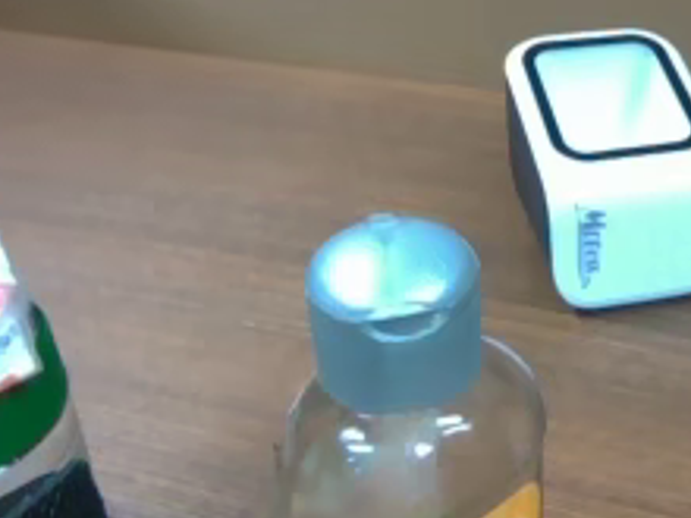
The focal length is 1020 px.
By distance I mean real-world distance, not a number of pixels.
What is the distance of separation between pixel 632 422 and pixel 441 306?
22.8 cm

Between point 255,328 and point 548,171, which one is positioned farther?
point 255,328

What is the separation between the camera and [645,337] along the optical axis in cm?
42.5

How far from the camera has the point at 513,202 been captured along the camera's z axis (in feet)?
1.770

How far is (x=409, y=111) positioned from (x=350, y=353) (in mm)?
486

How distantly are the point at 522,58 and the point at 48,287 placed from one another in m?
0.242

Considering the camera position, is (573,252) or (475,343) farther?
(573,252)

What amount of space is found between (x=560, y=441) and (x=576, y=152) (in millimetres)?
130

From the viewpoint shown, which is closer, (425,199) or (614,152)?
(614,152)

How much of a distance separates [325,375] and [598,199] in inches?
10.13

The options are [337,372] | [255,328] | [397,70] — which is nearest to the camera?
[337,372]

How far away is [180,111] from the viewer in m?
0.686

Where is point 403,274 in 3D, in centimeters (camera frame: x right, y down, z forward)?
(1.1, 0.3, 18.0)

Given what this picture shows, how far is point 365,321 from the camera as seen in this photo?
0.584 feet

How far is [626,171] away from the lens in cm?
42.5

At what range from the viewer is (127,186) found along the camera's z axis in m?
0.598

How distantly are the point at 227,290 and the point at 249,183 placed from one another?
107 mm

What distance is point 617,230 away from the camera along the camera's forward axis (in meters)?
0.425

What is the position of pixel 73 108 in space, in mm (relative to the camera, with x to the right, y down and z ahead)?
(-168, -99, 706)

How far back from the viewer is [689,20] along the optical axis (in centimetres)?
58.1

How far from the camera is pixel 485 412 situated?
195 mm

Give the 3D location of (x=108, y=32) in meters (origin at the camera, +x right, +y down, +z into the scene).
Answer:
(-0.171, -0.171, 0.812)

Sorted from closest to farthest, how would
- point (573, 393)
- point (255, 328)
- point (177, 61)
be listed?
point (573, 393) → point (255, 328) → point (177, 61)
